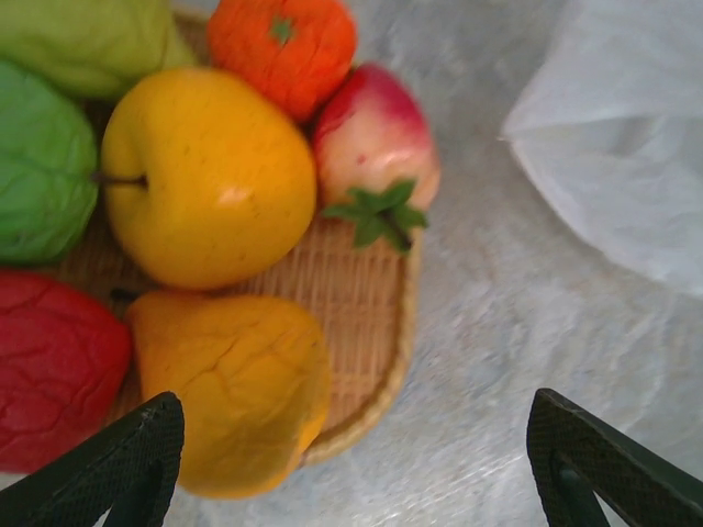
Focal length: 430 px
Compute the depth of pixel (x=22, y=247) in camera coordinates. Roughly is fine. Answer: 13 centimeters
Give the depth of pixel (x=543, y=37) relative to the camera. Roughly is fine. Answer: 29 centimeters
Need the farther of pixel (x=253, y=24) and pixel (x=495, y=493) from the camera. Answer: pixel (x=495, y=493)
